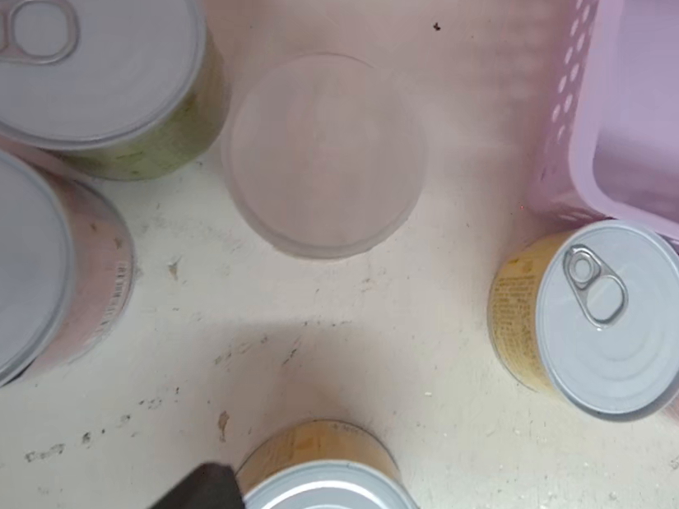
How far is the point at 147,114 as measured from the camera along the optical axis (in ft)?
0.66

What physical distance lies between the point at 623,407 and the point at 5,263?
210 mm

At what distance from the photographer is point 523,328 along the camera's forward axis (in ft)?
0.70

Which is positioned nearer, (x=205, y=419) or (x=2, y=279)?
(x=2, y=279)

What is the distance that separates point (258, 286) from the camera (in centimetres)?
25.9

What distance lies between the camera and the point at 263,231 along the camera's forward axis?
0.19 metres

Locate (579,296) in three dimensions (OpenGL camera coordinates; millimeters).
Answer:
(93, -16, -203)

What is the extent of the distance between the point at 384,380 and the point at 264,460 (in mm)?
59

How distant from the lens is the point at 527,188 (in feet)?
0.86

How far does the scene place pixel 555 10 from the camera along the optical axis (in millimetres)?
269

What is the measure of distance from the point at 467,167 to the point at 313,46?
90 mm

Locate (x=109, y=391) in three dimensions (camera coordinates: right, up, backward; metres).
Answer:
(-0.083, -0.047, -0.255)

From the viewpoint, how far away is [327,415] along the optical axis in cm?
25.7

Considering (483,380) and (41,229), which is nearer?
(41,229)

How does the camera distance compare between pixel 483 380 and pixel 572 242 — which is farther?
pixel 483 380

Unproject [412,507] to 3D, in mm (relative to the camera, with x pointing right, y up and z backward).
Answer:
(27, -80, -199)

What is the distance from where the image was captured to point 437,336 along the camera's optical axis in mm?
260

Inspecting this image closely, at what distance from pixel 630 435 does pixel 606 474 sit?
0.070ft

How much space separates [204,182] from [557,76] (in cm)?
17.3

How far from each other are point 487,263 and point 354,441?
3.76 inches

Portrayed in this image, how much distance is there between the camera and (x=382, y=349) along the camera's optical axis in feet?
0.85
